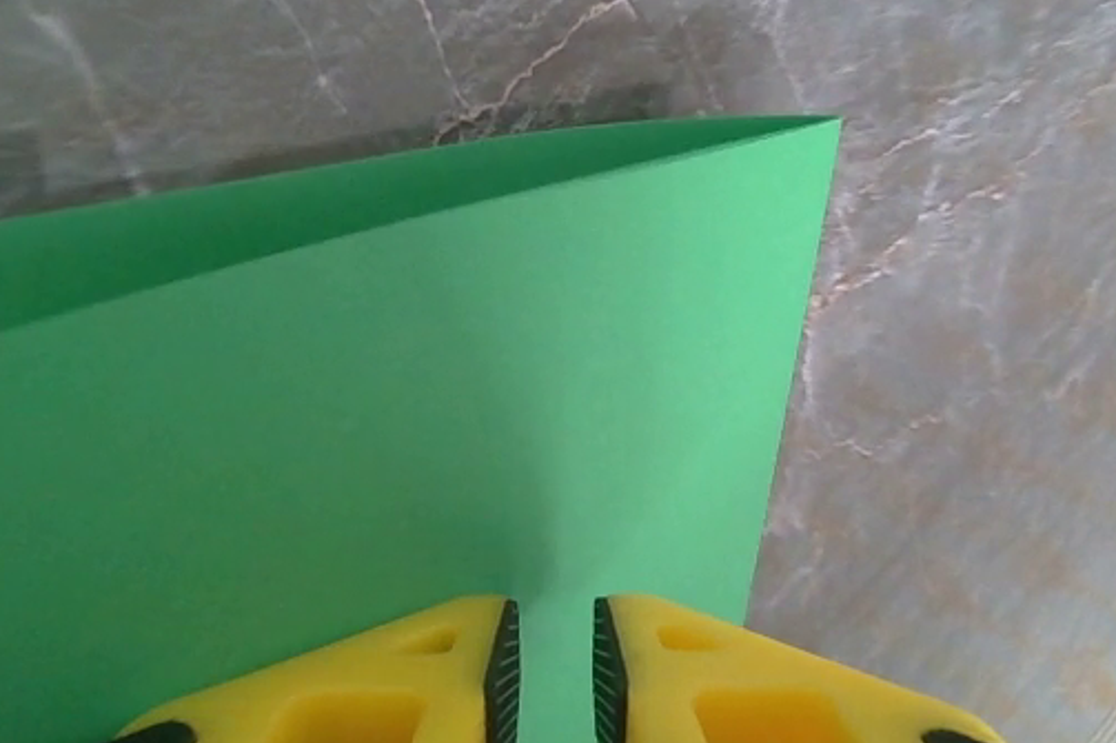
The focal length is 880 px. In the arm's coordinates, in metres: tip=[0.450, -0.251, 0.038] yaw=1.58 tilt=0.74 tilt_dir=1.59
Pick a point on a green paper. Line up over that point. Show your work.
Green paper: at (240, 444)
Spot straight below the gripper: (545, 622)
Offset right in the image ≈ -0.028 m
Offset up in the image ≈ 0.035 m
Image right, in the arm's axes = (cos(yaw), sin(yaw)) = (cos(1.58), sin(1.58)) = (-0.009, 1.000)
Image up, in the arm's axes = (-sin(yaw), cos(yaw)) = (-1.000, -0.009)
Move = offset right × image right + offset up × image up = -0.028 × (-0.009, 1.000) + 0.035 × (-1.000, -0.009) = (-0.035, -0.028) m
Target = tip + move = (0.450, -0.251) + (-0.035, -0.028) = (0.415, -0.279) m
Length of the move = √((-0.035)² + (-0.028)²) = 0.045 m
Lined up before moving (within 0.02 m)? 0.045 ≥ 0.02, so no
